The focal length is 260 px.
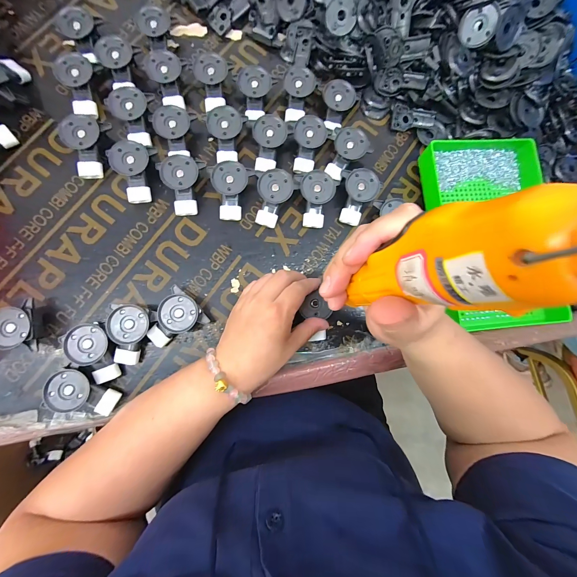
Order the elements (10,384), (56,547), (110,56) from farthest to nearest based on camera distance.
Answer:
1. (110,56)
2. (10,384)
3. (56,547)

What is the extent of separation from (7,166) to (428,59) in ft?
1.78

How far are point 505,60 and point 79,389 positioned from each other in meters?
0.64

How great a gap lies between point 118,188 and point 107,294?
0.14 metres

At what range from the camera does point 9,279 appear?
30.7 centimetres

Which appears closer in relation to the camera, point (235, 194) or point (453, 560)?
point (453, 560)

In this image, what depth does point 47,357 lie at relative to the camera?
29.9 centimetres

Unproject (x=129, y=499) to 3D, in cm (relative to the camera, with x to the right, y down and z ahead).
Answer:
(-14.4, 19.2, 23.8)

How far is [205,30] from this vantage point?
374 mm

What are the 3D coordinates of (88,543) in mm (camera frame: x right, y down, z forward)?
(-166, 212, 218)

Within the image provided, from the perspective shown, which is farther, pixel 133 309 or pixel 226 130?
pixel 226 130

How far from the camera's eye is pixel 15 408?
28.9cm

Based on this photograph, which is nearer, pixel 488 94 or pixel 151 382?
pixel 151 382

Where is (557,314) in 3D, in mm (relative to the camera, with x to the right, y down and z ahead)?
(340, 33, 332)

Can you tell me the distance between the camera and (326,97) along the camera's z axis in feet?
1.15

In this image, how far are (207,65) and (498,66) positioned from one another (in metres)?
0.37

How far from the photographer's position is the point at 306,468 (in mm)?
223

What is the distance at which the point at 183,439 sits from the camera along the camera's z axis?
0.845 ft

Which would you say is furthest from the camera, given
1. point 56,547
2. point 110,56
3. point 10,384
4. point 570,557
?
point 110,56

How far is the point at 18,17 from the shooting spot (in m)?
0.34

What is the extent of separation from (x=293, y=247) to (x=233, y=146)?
0.15m

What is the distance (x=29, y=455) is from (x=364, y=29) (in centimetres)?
109.2

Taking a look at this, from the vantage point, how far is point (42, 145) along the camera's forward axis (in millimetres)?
326
